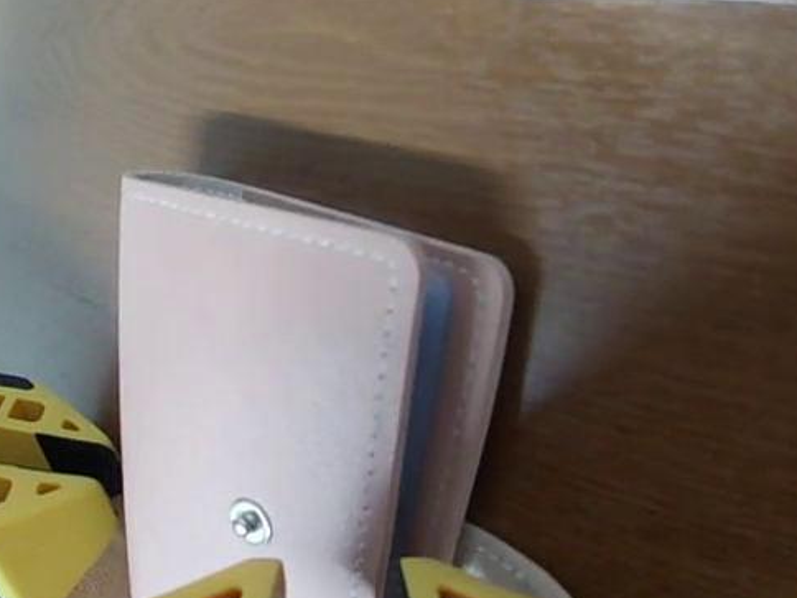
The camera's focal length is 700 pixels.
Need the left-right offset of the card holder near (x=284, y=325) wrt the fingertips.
Close to 0.014 m left.
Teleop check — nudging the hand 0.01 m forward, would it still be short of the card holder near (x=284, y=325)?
Yes
